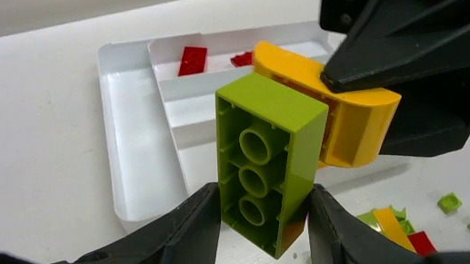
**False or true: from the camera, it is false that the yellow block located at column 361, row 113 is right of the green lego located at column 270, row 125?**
false

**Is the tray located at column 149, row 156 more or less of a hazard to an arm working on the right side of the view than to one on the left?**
less

